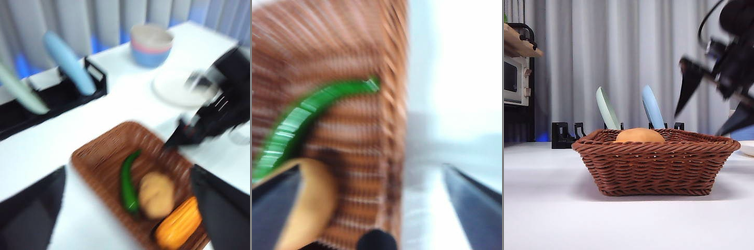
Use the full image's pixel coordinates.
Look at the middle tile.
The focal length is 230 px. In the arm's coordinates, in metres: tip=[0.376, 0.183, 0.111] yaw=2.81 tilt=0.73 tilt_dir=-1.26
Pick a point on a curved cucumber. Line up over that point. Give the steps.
Curved cucumber: at (301, 125)
Where the gripper would land: (424, 176)
Gap right in the picture ≈ -0.106 m
Gap up in the picture ≈ 0.047 m
Picture right, in the arm's axes = (cos(yaw), sin(yaw)) = (cos(2.81), sin(2.81)) = (-0.946, 0.326)
Picture up, in the arm's axes = (-sin(yaw), cos(yaw)) = (-0.326, -0.946)
Move = gap right · picture right + gap up · picture up = -0.106 · (-0.946, 0.326) + 0.047 · (-0.326, -0.946) = (0.085, -0.079) m
Target = tip + move = (0.376, 0.183) + (0.085, -0.079) = (0.461, 0.104) m
Distance to move = √(0.085² + (-0.079)²) = 0.116 m
Lined up to begin with (within 0.02 m)? 0.116 ≥ 0.02, so no
